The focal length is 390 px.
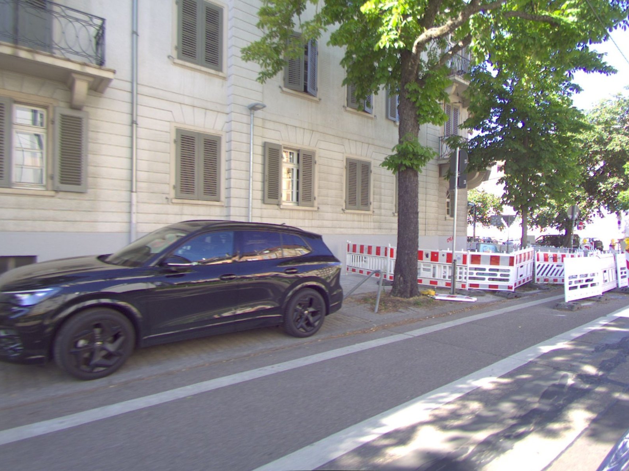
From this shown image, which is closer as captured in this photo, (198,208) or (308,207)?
(198,208)

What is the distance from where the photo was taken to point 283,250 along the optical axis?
6.05 metres

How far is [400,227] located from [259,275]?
4.40 m

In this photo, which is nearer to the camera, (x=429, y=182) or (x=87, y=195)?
(x=87, y=195)

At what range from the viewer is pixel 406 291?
27.7 feet

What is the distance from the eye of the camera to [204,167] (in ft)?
33.3

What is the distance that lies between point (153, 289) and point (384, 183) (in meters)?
11.0

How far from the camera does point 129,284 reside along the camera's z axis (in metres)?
4.27

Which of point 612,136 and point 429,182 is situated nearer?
point 429,182

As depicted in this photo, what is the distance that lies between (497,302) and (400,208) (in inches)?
126

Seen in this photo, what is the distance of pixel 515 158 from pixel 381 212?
479 cm

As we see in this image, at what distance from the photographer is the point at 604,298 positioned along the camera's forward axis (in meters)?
9.23

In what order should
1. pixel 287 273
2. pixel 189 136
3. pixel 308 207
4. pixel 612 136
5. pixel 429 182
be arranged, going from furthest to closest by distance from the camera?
pixel 612 136
pixel 429 182
pixel 308 207
pixel 189 136
pixel 287 273

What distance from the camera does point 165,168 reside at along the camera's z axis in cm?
959

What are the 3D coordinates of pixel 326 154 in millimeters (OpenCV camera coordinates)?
(385, -2503, 12398)

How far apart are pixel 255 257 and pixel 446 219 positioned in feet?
43.7

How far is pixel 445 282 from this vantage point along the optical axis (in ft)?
32.5

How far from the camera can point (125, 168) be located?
29.8 feet

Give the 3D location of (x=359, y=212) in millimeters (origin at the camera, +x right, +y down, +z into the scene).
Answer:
(1578, -778, 13353)

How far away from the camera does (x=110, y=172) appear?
889cm

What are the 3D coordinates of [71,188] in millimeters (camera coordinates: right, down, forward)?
(-5038, -944, 8353)

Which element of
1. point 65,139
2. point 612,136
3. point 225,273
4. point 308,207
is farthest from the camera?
point 612,136

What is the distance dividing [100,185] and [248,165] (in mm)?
3532
